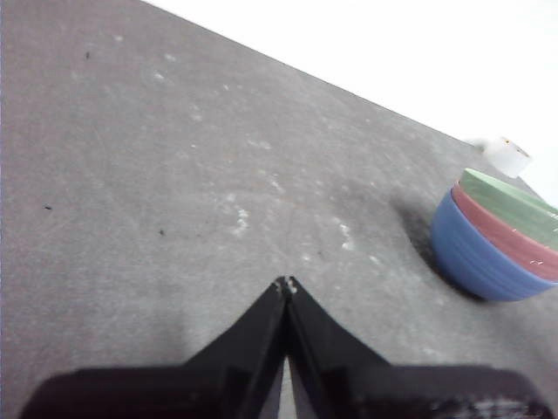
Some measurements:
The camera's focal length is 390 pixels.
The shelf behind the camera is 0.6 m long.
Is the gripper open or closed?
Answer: The gripper is closed.
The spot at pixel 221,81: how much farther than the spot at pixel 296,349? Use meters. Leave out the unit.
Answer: 0.479
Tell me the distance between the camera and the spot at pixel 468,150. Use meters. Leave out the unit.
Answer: 1.048
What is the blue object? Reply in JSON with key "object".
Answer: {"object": "bowl"}
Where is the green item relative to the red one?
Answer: Inside the red one
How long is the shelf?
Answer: The shelf is 0.6 m long.
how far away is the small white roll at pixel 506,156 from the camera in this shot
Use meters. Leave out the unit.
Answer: 1.036
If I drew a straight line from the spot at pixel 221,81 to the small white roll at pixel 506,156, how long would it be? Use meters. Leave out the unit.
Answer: 0.810
